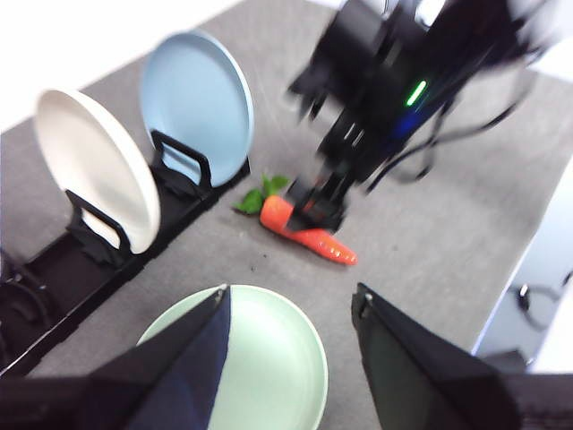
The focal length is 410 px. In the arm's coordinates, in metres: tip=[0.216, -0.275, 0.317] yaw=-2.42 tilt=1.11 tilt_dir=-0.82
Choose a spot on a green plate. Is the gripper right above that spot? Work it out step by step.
Green plate: pixel (273, 387)
Spot straight below the gripper: below the image
Error right in the image ≈ -0.036 m
Error up in the image ≈ 0.083 m
Image right, in the arm's axes = (cos(yaw), sin(yaw)) = (cos(-2.42), sin(-2.42)) = (-0.751, -0.661)
Image up, in the arm's axes = (-sin(yaw), cos(yaw)) = (0.661, -0.751)
Move = error right * image right + error up * image up = -0.036 * (-0.751, -0.661) + 0.083 * (0.661, -0.751) = (0.082, -0.039) m
New position = tip + move = (0.216, -0.275) + (0.082, -0.039) = (0.298, -0.314) m
Length of the move = sqrt(0.082^2 + (-0.039)^2) = 0.091 m
Lined up (within 0.02 m)? 0.091 >= 0.02, so no
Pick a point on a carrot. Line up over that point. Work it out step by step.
Carrot: pixel (277, 210)
Spot straight below the gripper: below the image
Error right in the image ≈ -0.033 m
Error up in the image ≈ 0.290 m
Image right, in the arm's axes = (cos(yaw), sin(yaw)) = (cos(-2.42), sin(-2.42)) = (-0.751, -0.661)
Image up, in the arm's axes = (-sin(yaw), cos(yaw)) = (0.661, -0.751)
Move = error right * image right + error up * image up = -0.033 * (-0.751, -0.661) + 0.290 * (0.661, -0.751) = (0.216, -0.196) m
New position = tip + move = (0.216, -0.275) + (0.216, -0.196) = (0.432, -0.471) m
Length of the move = sqrt(0.216^2 + (-0.196)^2) = 0.292 m
Lined up to begin with (within 0.02 m)? 0.292 >= 0.02, so no
